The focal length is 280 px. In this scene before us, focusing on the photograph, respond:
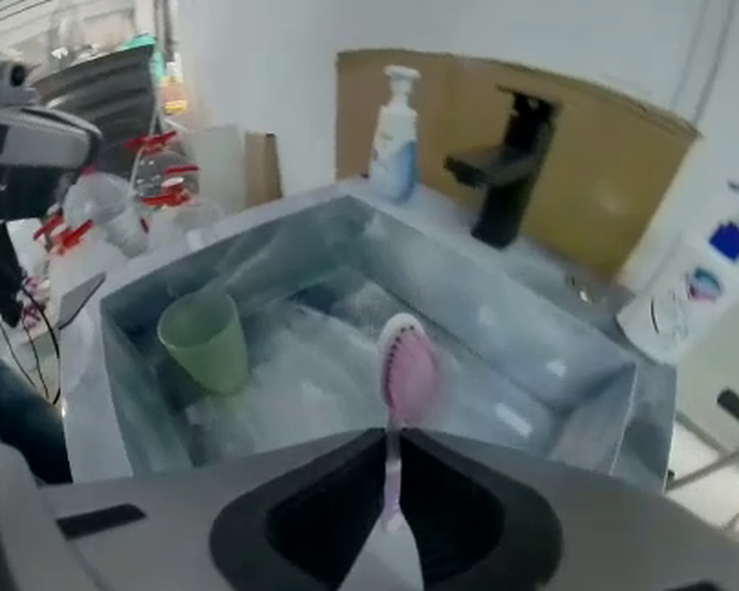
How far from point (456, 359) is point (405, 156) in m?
0.267

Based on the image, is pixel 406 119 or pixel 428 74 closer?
pixel 406 119

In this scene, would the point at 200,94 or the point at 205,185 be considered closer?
the point at 205,185

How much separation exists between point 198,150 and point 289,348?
952 mm

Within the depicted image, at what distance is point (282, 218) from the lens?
1.102 feet

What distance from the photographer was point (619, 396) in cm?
18.1

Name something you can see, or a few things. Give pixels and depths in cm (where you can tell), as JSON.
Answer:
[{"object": "pink-headed toothbrush", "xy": [406, 366]}, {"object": "black faucet", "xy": [505, 165], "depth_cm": 18.0}, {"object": "pump bottle", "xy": [392, 130], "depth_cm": 30.4}, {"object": "green cup", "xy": [205, 343]}]

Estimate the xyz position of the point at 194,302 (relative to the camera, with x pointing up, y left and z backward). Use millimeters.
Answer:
(-8, 190, -276)

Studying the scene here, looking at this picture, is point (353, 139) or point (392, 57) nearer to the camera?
point (392, 57)

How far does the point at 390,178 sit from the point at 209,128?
0.918 meters

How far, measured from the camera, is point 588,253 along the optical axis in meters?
0.290

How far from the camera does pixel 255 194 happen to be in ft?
3.311

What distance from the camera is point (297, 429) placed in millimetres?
268

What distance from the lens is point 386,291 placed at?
0.429 meters

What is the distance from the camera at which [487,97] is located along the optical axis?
0.296m

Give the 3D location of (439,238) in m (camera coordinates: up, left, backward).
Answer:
(0.066, -0.082, -0.309)

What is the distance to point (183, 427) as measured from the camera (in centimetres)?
25.4

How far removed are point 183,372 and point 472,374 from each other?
1.159 ft
